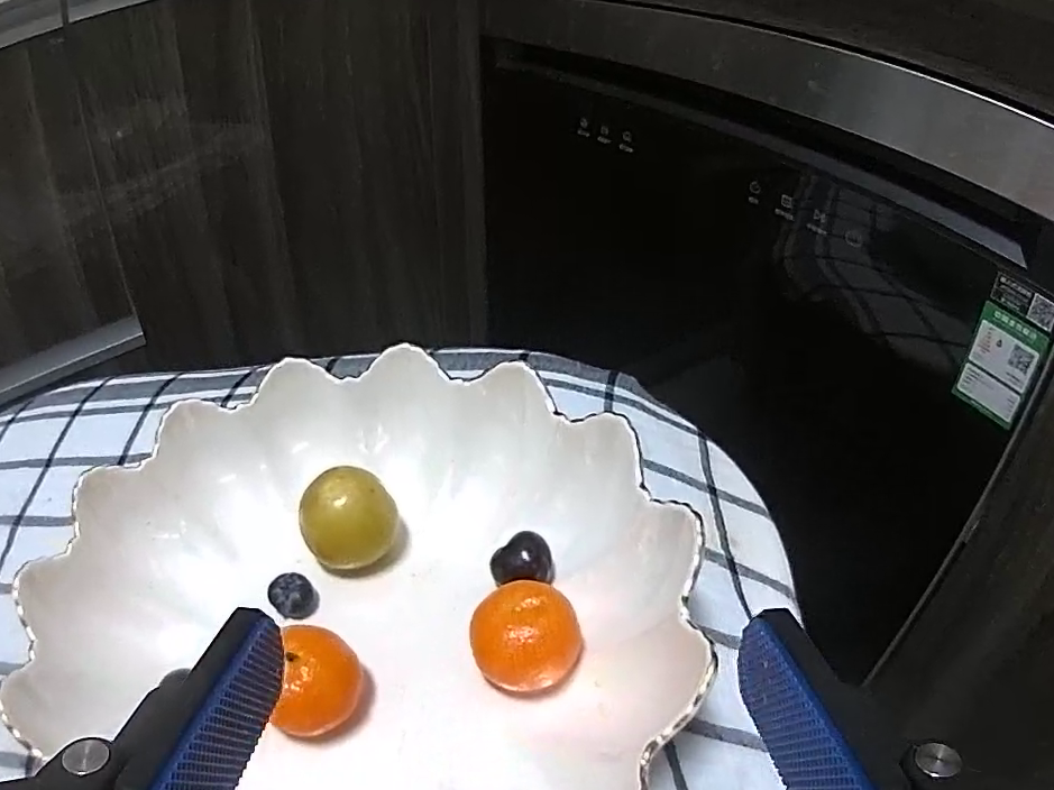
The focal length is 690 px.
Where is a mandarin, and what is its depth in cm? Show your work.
Position in the image: (522, 630)
Edge pixels: (507, 582), (541, 690)
Span in pixels = sqrt((541 - 507)**2 + (690 - 582)**2) = 113 px
True span ~ 4.6 cm
Distance from the camera = focal length * true span / span in pixels = 690 * 4.6 / 113 = 28.1 cm
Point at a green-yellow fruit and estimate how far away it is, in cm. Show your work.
Position in the image: (347, 508)
Edge pixels: (318, 476), (376, 561)
Span in pixels = sqrt((376 - 318)**2 + (561 - 476)**2) = 103 px
True span ~ 4.8 cm
Distance from the camera = focal length * true span / span in pixels = 690 * 4.8 / 103 = 32.2 cm
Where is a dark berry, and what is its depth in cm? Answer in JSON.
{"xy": [522, 559], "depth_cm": 30.5}
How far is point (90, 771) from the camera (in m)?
0.066
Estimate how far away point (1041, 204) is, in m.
0.268
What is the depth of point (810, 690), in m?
0.086
